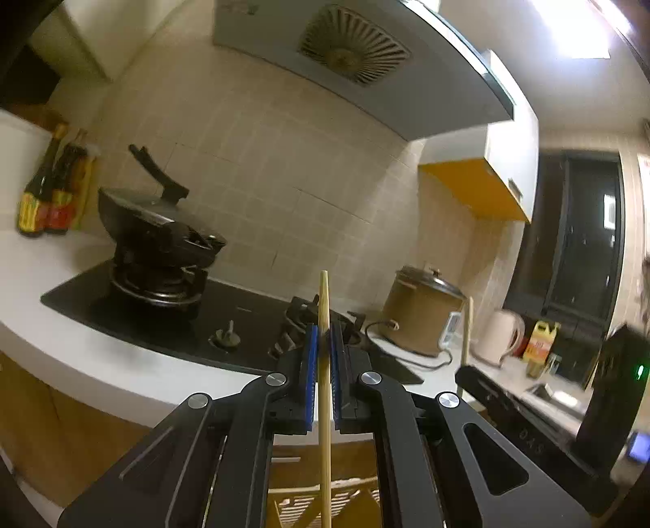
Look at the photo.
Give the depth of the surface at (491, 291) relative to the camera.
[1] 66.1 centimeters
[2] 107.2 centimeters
2
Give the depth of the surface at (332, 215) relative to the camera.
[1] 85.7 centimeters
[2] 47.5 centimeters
1
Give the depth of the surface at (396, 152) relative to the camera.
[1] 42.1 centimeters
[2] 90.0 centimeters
2
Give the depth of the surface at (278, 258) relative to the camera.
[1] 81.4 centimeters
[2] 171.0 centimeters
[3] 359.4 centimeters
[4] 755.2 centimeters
1
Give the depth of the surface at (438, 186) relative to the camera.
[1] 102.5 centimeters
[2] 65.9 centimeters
1
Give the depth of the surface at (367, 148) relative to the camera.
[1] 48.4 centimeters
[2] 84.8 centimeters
2
